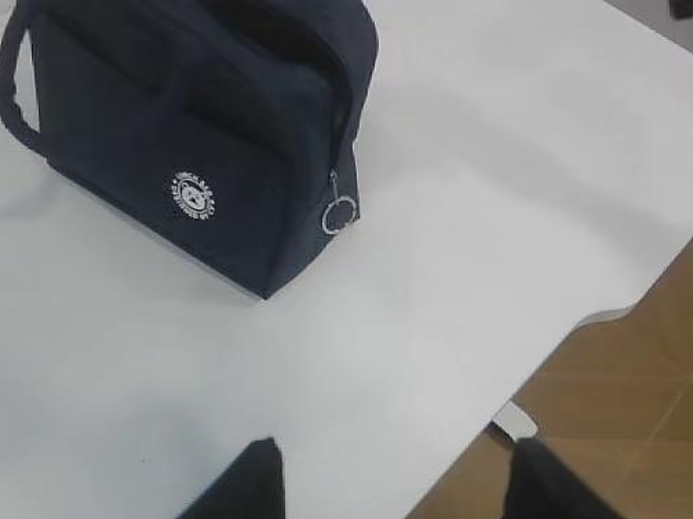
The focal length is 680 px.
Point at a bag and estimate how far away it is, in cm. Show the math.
Pixel: (207, 116)
Opposite edges: (32, 148), (352, 148)
Apparent size = 352 - 32 = 320 px
Actual size ≈ 19.1 cm
Depth = focal length × actual size / apparent size = 680 × 19.1 / 320 = 40.6 cm
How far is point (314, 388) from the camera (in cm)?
45.9
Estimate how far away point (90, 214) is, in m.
0.510
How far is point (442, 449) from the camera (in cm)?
45.1
